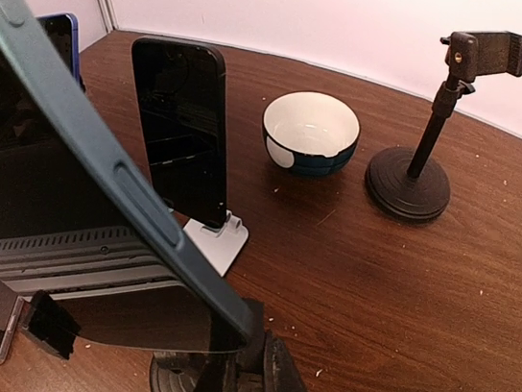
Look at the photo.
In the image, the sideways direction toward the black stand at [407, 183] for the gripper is right.
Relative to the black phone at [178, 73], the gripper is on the right.
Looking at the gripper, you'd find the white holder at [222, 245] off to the left in this shot.
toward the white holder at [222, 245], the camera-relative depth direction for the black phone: farther
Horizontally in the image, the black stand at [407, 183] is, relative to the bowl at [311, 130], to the right.
